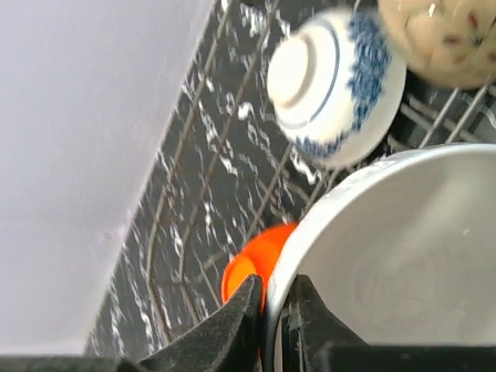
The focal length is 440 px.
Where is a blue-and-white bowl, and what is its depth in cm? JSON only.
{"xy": [337, 74], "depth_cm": 27.6}
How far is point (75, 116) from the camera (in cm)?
60.2
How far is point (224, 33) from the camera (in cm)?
52.4
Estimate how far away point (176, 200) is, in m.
0.612
